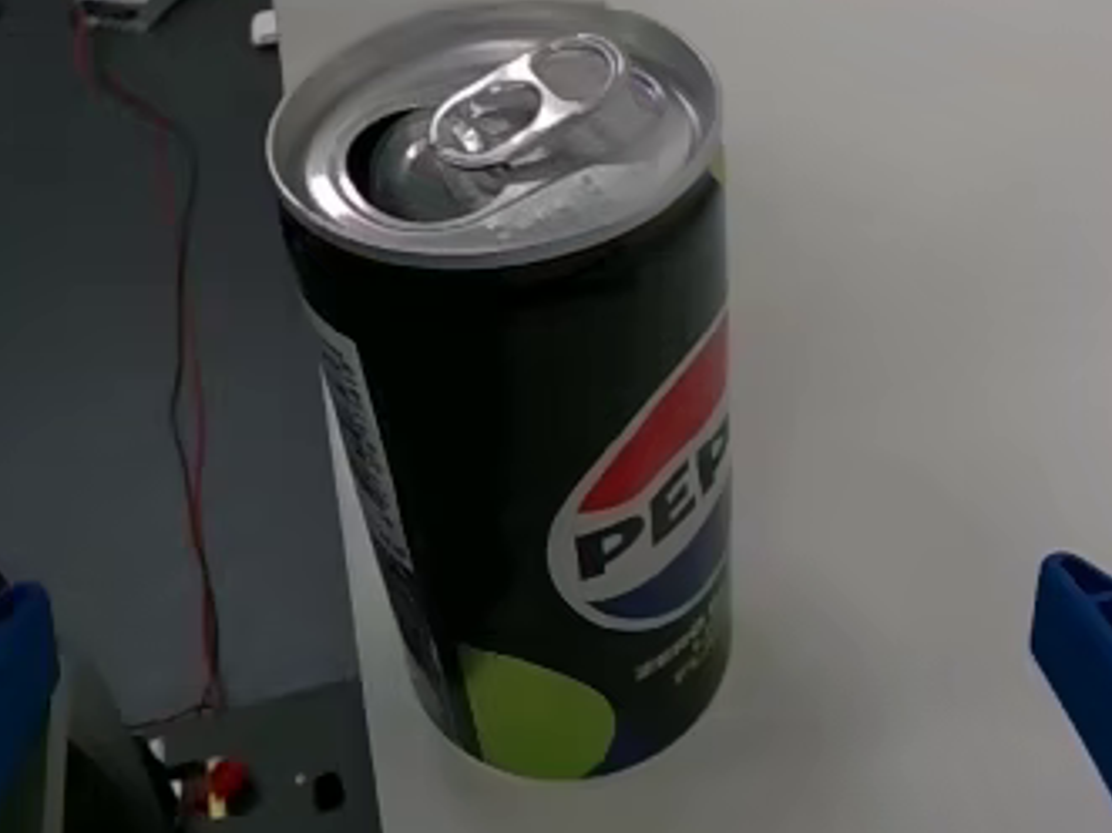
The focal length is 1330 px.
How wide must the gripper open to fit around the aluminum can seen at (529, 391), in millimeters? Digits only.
49
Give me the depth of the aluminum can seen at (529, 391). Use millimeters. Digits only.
143
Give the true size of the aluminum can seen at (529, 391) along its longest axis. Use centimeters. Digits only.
11.2
